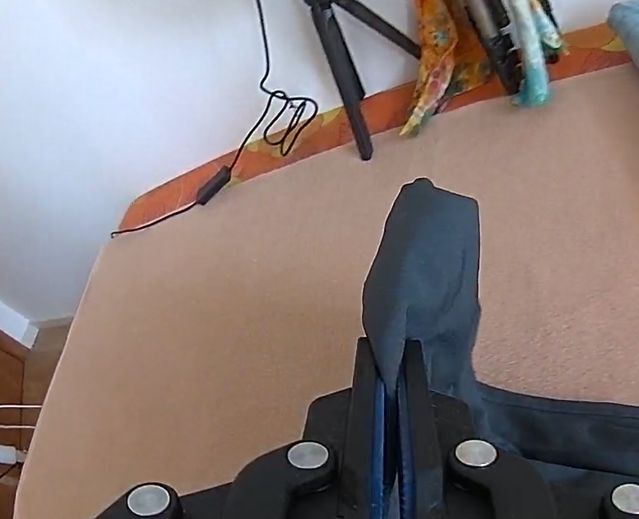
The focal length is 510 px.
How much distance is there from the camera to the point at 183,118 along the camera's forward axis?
0.680 metres

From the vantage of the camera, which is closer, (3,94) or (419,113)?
(419,113)

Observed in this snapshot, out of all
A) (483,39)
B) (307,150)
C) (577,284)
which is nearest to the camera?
(577,284)

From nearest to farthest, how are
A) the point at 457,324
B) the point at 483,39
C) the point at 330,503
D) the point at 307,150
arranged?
1. the point at 330,503
2. the point at 457,324
3. the point at 483,39
4. the point at 307,150

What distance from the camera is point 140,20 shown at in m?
0.548

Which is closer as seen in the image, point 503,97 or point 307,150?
point 503,97

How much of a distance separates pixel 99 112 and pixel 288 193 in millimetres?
365

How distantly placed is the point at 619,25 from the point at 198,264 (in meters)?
0.520

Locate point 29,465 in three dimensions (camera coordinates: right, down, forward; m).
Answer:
(-0.432, 0.304, 0.611)

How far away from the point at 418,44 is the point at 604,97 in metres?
0.208

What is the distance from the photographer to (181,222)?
685 millimetres

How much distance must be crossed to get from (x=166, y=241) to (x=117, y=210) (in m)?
0.302

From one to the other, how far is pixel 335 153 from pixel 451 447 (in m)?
0.495

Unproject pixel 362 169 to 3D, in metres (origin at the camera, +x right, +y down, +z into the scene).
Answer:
(0.043, -0.093, 0.512)

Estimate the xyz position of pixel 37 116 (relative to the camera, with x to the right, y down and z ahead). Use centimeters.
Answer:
(-48.4, -22.9, 73.6)

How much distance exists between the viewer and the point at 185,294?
577 mm

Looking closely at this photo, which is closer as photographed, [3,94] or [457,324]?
[457,324]

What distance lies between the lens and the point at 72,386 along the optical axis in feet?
2.100

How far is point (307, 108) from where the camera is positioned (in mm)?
544

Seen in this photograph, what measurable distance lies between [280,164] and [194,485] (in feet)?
1.239

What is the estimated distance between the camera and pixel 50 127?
753 millimetres

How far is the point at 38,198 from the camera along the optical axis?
95.9 centimetres

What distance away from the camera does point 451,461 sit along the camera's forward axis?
0.077 meters
